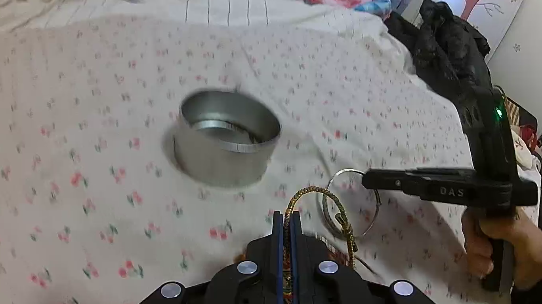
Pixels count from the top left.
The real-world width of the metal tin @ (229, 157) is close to nine centimetres.
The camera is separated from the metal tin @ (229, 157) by nineteen centimetres.
